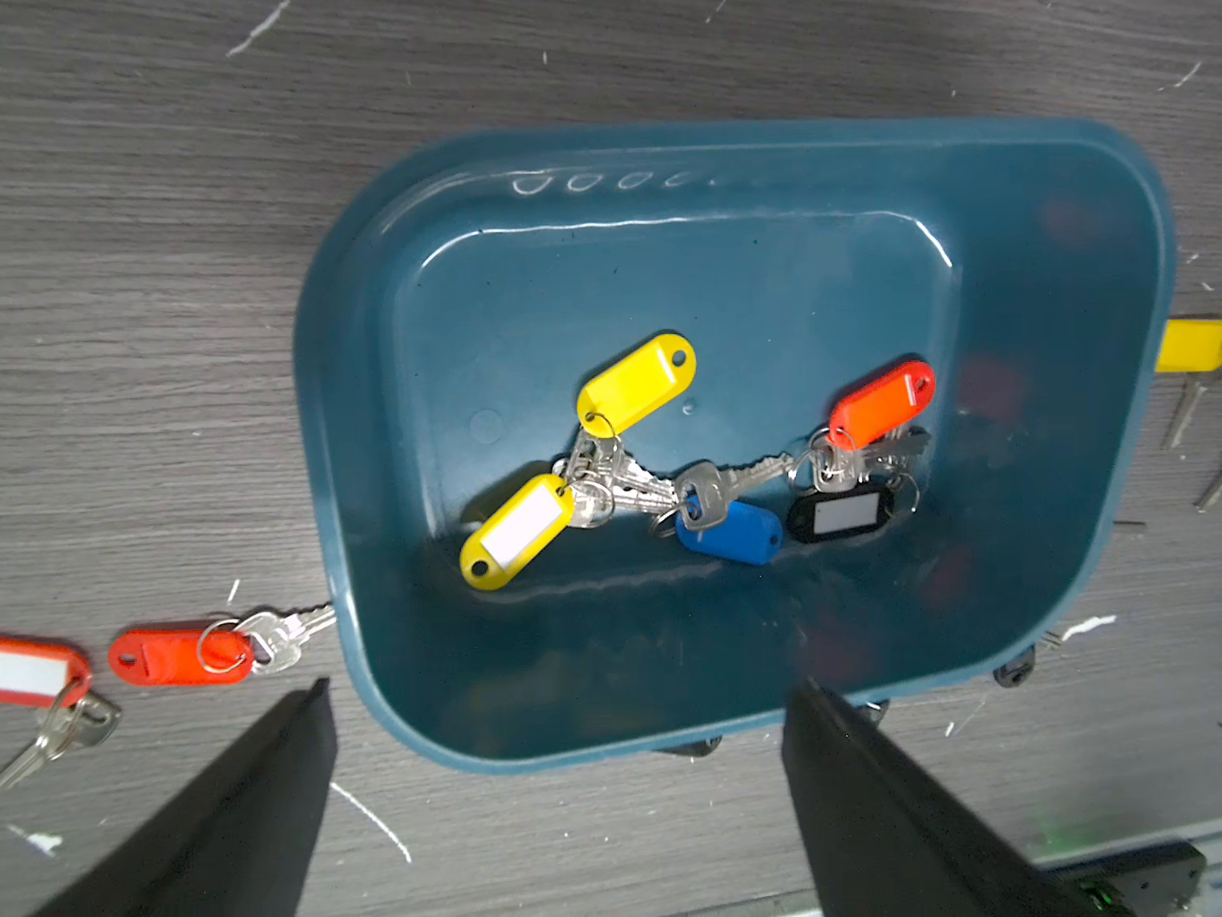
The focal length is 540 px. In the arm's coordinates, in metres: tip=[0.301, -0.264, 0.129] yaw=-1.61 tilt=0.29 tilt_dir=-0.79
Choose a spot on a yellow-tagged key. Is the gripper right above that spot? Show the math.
Yellow-tagged key: pixel (649, 377)
Spot straight below the gripper: (486, 488)
Error right in the picture ≈ 0.060 m
Error up in the picture ≈ 0.038 m
Picture right, in the arm's axes = (cos(yaw), sin(yaw)) = (cos(-1.61), sin(-1.61)) = (-0.039, -0.999)
Picture up, in the arm's axes = (-sin(yaw), cos(yaw)) = (0.999, -0.039)
Move = error right × picture right + error up × picture up = 0.060 × (-0.039, -0.999) + 0.038 × (0.999, -0.039) = (0.036, -0.061) m
Goal = tip + move = (0.301, -0.264) + (0.036, -0.061) = (0.337, -0.325) m
Distance to move = √(0.036² + (-0.061)²) = 0.071 m
Lined up (within 0.02 m)? 0.071 ≥ 0.02, so no
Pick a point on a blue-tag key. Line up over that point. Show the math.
Blue-tag key: pixel (746, 541)
Spot straight below the gripper: (486, 488)
Error right in the picture ≈ 0.104 m
Error up in the picture ≈ -0.027 m
Picture right, in the arm's axes = (cos(yaw), sin(yaw)) = (cos(-1.61), sin(-1.61)) = (-0.039, -0.999)
Picture up, in the arm's axes = (-sin(yaw), cos(yaw)) = (0.999, -0.039)
Move = error right × picture right + error up × picture up = 0.104 × (-0.039, -0.999) + (-0.027) × (0.999, -0.039) = (-0.031, -0.103) m
Goal = tip + move = (0.301, -0.264) + (-0.031, -0.103) = (0.270, -0.367) m
Distance to move = √((-0.031)² + (-0.103)²) = 0.108 m
Lined up already (within 0.02 m)? 0.108 ≥ 0.02, so no
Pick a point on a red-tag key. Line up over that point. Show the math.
Red-tag key: pixel (896, 397)
Spot straight below the gripper: (486, 488)
Error right in the picture ≈ 0.164 m
Error up in the picture ≈ 0.026 m
Picture right, in the arm's axes = (cos(yaw), sin(yaw)) = (cos(-1.61), sin(-1.61)) = (-0.039, -0.999)
Picture up, in the arm's axes = (-sin(yaw), cos(yaw)) = (0.999, -0.039)
Move = error right × picture right + error up × picture up = 0.164 × (-0.039, -0.999) + 0.026 × (0.999, -0.039) = (0.020, -0.165) m
Goal = tip + move = (0.301, -0.264) + (0.020, -0.165) = (0.321, -0.429) m
Distance to move = √(0.020² + (-0.165)²) = 0.166 m
Lined up already (within 0.02 m)? 0.166 ≥ 0.02, so no
